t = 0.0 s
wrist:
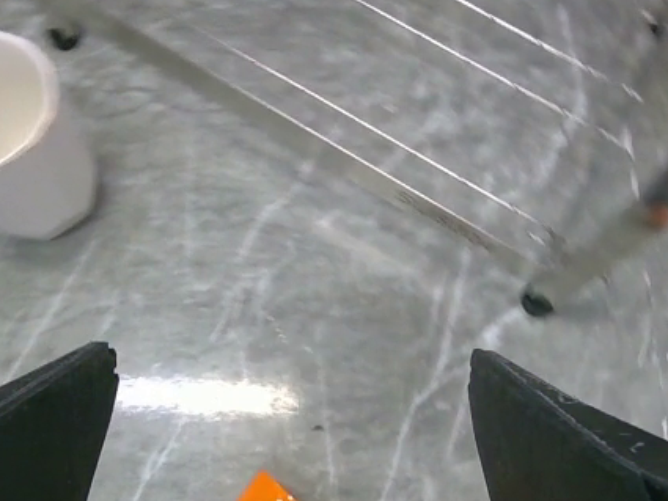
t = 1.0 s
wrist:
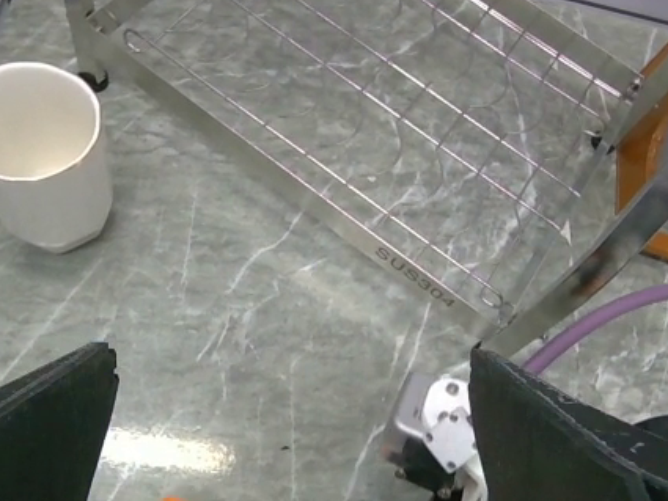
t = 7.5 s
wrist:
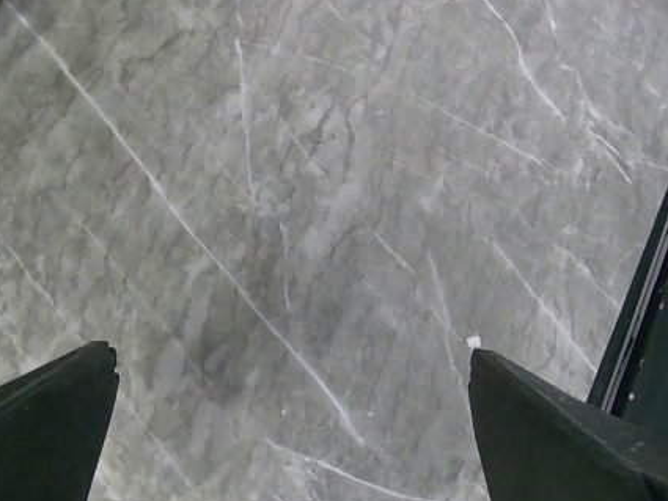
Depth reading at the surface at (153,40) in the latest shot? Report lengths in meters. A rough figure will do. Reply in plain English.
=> The range from the camera to the surface at (153,40) in the latest shot is 0.33m.
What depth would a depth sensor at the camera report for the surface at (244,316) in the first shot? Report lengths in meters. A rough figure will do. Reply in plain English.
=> The estimated depth of the surface at (244,316) in the first shot from the camera is 0.39m.
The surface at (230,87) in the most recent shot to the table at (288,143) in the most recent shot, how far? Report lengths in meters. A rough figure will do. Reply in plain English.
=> Measured point to point, the surface at (230,87) in the most recent shot and the table at (288,143) in the most recent shot are 0.04m apart.
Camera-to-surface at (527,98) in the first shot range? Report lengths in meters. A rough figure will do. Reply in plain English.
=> Along the camera's viewing axis, the surface at (527,98) in the first shot is 0.47m out.
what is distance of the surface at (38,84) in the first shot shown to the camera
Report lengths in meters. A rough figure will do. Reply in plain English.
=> The surface at (38,84) in the first shot shown lies at roughly 0.32m from the camera.
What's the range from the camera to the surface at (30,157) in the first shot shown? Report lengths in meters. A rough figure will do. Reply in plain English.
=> The camera is separated from the surface at (30,157) in the first shot shown by 0.30m.
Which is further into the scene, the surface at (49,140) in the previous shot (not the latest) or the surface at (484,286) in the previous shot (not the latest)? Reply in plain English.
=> Looking at the surface at (49,140) in the previous shot (not the latest) and the surface at (484,286) in the previous shot (not the latest), the one further back is the surface at (484,286) in the previous shot (not the latest).
